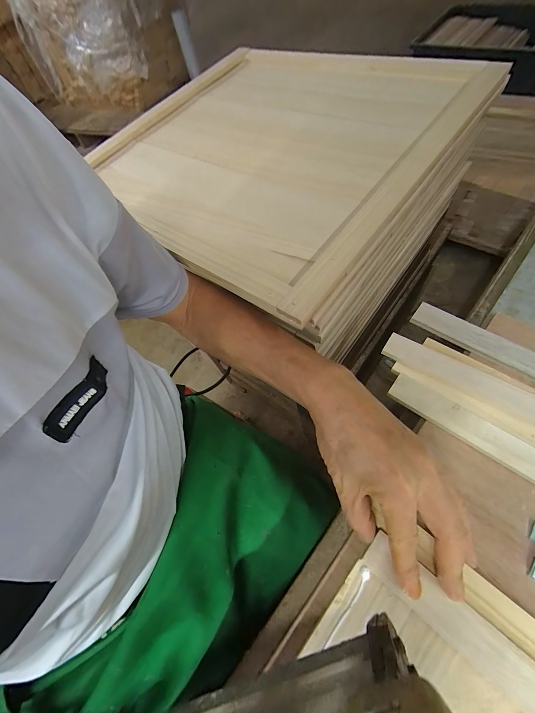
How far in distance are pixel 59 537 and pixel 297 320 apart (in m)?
0.211

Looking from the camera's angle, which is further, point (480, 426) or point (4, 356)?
point (480, 426)

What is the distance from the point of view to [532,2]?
1.253 meters

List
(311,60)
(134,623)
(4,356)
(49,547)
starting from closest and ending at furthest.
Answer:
(4,356), (49,547), (134,623), (311,60)

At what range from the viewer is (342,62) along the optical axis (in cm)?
42.6

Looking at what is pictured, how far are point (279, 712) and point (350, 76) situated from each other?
0.677m

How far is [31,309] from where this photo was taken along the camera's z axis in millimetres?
151

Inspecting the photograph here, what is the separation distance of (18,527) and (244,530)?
19.5 cm

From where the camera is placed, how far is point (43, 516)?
15.2cm

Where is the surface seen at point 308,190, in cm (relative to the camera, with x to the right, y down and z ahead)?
(4.8, -19.4, 32.2)

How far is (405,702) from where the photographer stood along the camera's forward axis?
0.103 metres

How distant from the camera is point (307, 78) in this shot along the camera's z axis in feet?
1.443

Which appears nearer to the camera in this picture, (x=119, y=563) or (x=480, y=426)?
(x=119, y=563)

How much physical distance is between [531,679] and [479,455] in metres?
0.133

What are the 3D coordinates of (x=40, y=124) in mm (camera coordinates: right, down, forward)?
(-135, -138, 163)

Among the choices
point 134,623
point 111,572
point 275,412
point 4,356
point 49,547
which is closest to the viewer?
point 4,356

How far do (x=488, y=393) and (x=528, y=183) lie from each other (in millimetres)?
1080

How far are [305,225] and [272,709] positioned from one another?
14.12 inches

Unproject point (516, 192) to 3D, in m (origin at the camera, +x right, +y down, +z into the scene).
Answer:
(0.824, -0.544, 0.908)

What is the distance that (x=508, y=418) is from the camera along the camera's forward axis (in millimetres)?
235

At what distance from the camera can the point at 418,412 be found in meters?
0.252

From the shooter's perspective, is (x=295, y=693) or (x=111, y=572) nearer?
(x=295, y=693)

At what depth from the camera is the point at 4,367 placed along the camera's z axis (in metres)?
0.136
